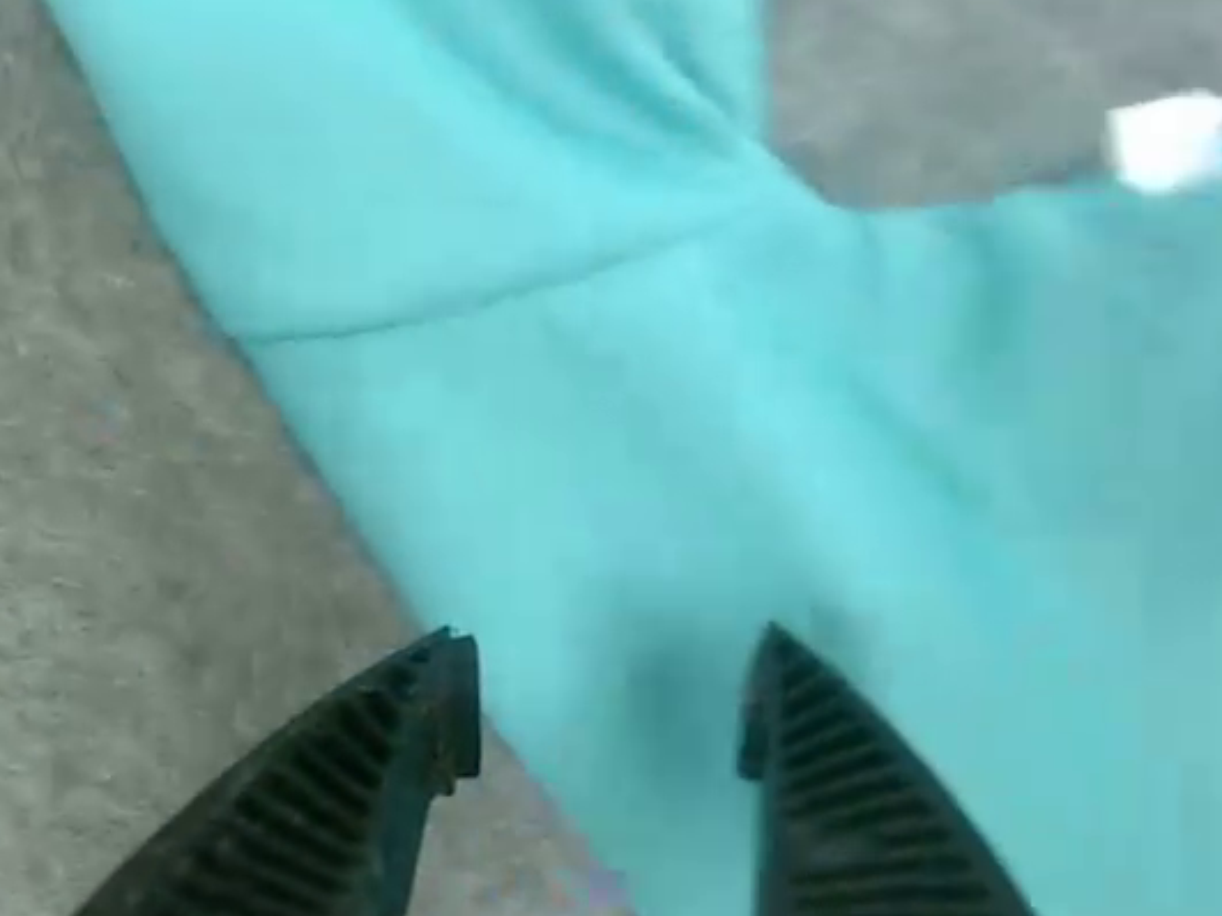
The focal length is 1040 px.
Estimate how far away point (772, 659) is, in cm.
12.8
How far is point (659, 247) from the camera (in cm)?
15.4
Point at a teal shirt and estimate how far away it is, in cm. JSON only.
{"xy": [852, 401], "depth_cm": 16.5}
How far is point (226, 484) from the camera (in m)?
0.175
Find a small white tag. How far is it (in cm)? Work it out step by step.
Location: (1174, 136)
Endpoints: (1163, 98), (1185, 188)
Size in the image = sqrt((1185 - 1163)**2 + (188 - 98)**2) = 93 px
Real size ~ 1.3 cm
Distance from the camera = focal length * real size / size in the image = 1040 * 1.3 / 93 = 14.5 cm
